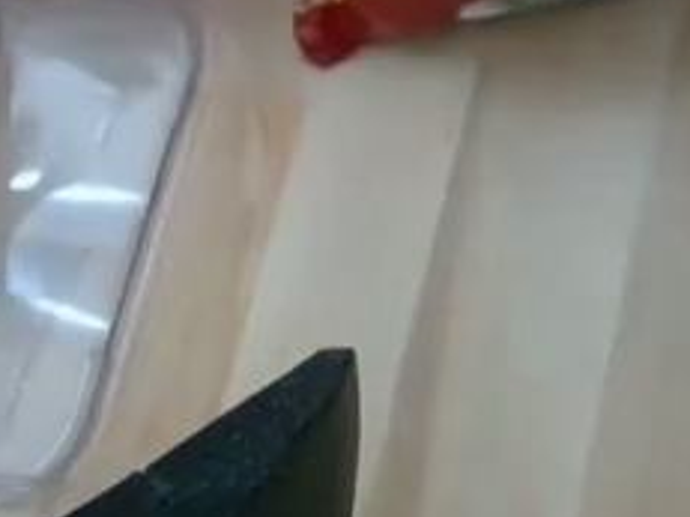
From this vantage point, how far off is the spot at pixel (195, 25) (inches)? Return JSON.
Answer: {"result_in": 10.9}
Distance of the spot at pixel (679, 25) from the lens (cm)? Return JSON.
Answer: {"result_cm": 21.5}
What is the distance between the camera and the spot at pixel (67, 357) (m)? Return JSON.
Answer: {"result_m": 0.264}
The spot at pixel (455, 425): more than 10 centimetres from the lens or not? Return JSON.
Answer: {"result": true}
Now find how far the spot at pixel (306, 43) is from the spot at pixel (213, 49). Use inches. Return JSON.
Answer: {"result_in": 1.4}
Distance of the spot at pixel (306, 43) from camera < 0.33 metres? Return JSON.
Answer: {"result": true}
